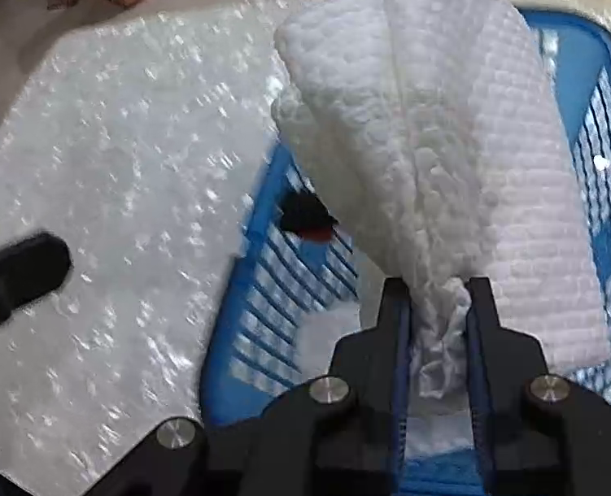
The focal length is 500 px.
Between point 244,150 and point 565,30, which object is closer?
point 565,30

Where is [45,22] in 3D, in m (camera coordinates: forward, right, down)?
(1.781, -1.177, -0.870)

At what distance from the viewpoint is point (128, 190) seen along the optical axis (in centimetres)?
47.8

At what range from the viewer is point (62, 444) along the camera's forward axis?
368 mm

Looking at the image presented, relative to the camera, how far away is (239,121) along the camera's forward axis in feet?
1.568

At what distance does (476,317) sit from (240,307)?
14.2 centimetres

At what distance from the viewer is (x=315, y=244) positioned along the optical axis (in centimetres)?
26.6

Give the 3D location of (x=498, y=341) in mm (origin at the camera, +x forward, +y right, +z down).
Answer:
(90, 36, 19)

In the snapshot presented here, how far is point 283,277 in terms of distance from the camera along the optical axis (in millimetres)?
248

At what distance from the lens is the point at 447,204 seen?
110mm

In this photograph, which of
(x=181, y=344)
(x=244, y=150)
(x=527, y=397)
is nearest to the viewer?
(x=527, y=397)

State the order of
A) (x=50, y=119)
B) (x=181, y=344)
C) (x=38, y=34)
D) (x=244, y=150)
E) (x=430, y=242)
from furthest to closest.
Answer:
(x=38, y=34) > (x=50, y=119) > (x=244, y=150) > (x=181, y=344) > (x=430, y=242)

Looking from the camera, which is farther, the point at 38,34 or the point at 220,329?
the point at 38,34

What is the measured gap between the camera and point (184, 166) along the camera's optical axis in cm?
47.0

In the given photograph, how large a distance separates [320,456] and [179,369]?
318mm

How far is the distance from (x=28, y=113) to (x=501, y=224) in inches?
27.68

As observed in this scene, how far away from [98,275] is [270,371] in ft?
0.889

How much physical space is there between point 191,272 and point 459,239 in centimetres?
32.6

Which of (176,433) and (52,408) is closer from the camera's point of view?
(176,433)

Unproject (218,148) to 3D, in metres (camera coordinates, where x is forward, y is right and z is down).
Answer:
(0.468, -0.085, -0.091)

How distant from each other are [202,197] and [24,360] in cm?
24.1

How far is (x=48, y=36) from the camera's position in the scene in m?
1.692

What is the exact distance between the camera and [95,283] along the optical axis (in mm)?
434
